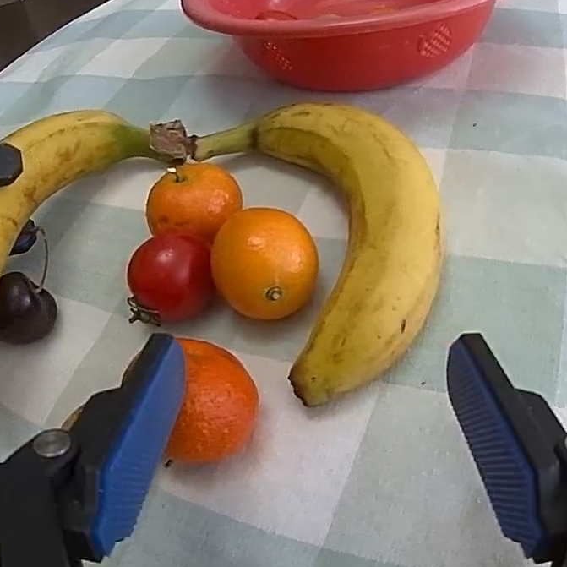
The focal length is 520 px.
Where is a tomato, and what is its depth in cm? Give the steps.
Location: (172, 275)
Edge pixels: (163, 233), (175, 321)
Apparent size = √((175 − 163)² + (321 − 233)²) = 89 px
Actual size ≈ 3.0 cm
Distance = focal length × actual size ÷ apparent size = 520 × 3.0 ÷ 89 = 17.5 cm
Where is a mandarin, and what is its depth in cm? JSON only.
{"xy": [193, 199], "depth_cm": 18.4}
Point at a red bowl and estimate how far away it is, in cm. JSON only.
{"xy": [354, 22], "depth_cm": 19.9}
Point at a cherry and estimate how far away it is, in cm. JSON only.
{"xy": [20, 309], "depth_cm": 17.0}
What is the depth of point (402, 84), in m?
0.256
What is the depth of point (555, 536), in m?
0.058
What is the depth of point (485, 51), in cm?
26.7
